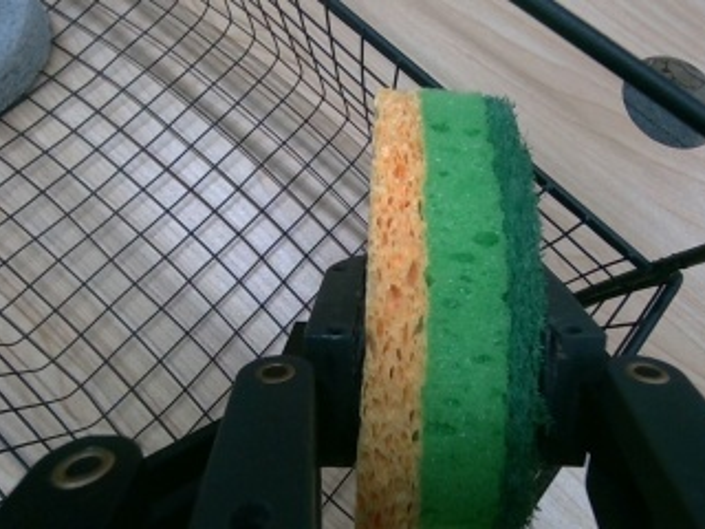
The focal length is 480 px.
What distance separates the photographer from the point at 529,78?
0.211 meters

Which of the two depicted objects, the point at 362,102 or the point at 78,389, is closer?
the point at 78,389

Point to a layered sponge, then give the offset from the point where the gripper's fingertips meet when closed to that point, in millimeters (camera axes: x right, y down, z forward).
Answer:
(454, 320), offset (-4, 1, -46)

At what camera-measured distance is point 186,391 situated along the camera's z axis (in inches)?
6.77

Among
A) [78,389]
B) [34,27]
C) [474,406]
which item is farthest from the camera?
[34,27]

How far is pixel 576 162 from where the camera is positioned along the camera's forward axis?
7.88 inches

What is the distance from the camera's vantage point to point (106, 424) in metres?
0.169

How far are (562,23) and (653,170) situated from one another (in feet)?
0.521

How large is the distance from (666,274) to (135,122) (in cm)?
19.4

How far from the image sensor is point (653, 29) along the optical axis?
219 mm

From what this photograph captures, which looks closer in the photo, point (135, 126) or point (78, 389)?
point (78, 389)

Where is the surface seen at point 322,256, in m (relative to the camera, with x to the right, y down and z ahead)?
(-0.011, -0.003, 0.186)

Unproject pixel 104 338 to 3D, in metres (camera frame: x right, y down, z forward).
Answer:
(-0.087, 0.026, 0.176)

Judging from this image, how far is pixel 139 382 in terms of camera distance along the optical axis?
172 mm

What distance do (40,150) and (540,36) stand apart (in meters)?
0.219

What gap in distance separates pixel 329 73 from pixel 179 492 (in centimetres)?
16.6

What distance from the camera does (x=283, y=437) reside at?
0.193ft

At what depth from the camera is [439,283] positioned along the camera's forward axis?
67mm
